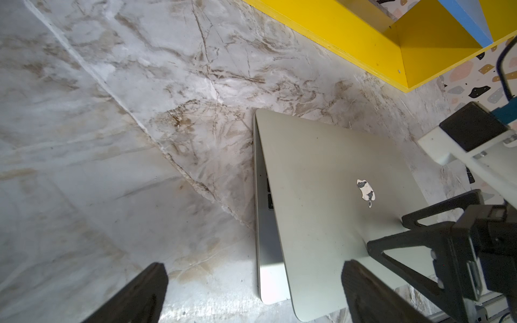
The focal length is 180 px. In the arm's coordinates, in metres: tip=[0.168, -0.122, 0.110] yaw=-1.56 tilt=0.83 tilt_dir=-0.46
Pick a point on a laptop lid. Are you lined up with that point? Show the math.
Laptop lid: at (322, 196)
Where the gripper would land if it went straight down: (210, 245)
Error right in the picture ≈ 0.114 m
Error up in the picture ≈ 0.047 m
Picture right, in the arm's axes = (cos(yaw), sin(yaw)) = (cos(-1.56), sin(-1.56)) = (0.011, -1.000)
Picture up, in the arm's axes = (-sin(yaw), cos(yaw)) = (1.000, 0.011)
Move = error right × picture right + error up × picture up = 0.114 × (0.011, -1.000) + 0.047 × (1.000, 0.011) = (0.048, -0.113) m
Target = tip + move = (0.168, -0.122) + (0.048, -0.113) = (0.216, -0.235) m
Distance to move = √(0.048² + (-0.113)²) = 0.123 m
Lined up (within 0.02 m)? 0.123 ≥ 0.02, so no
